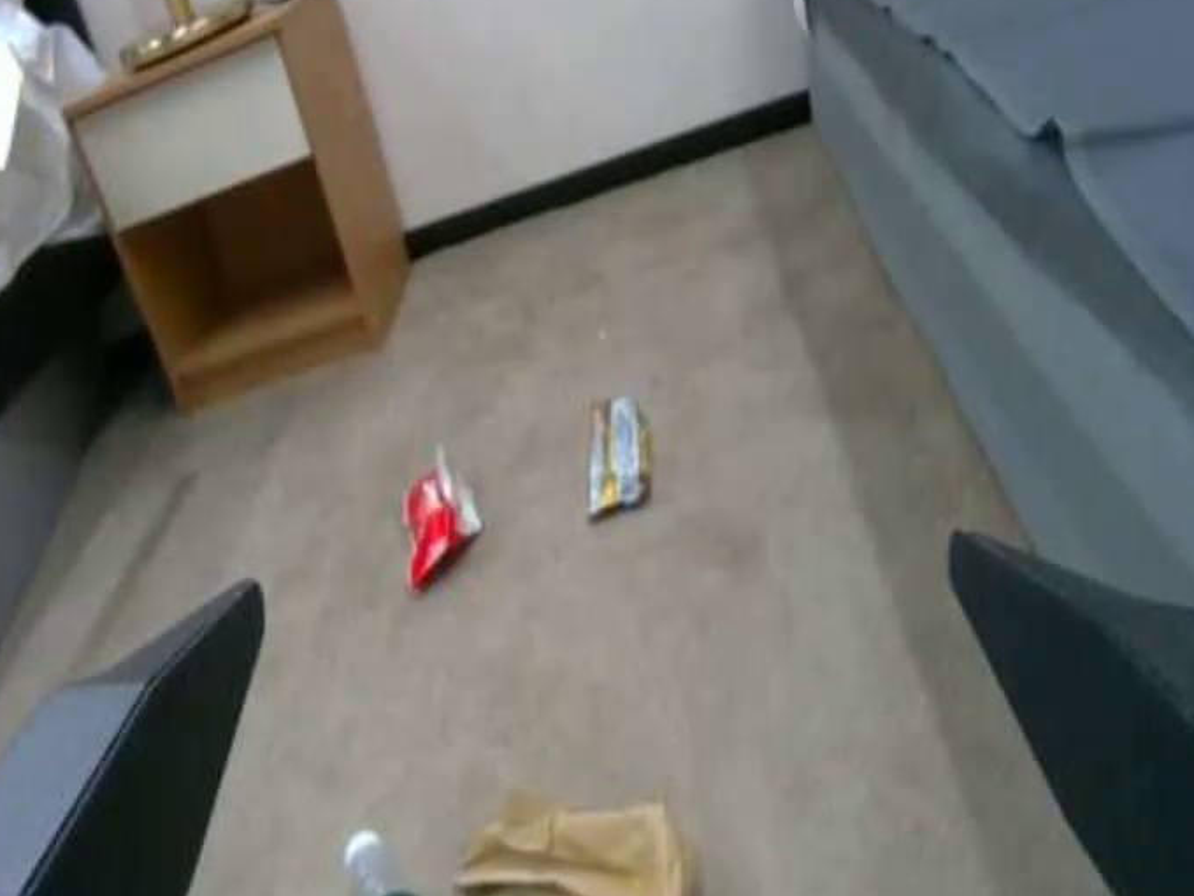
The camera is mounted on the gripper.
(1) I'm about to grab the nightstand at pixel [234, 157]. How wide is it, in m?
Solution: The width of the nightstand at pixel [234, 157] is 0.478 meters.
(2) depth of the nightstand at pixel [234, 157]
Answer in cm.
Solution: Along the camera's viewing axis, the nightstand at pixel [234, 157] is 140.4 centimeters out.
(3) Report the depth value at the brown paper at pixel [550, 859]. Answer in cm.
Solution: Seen from the camera, the brown paper at pixel [550, 859] lies at a depth of 63.4 centimeters.
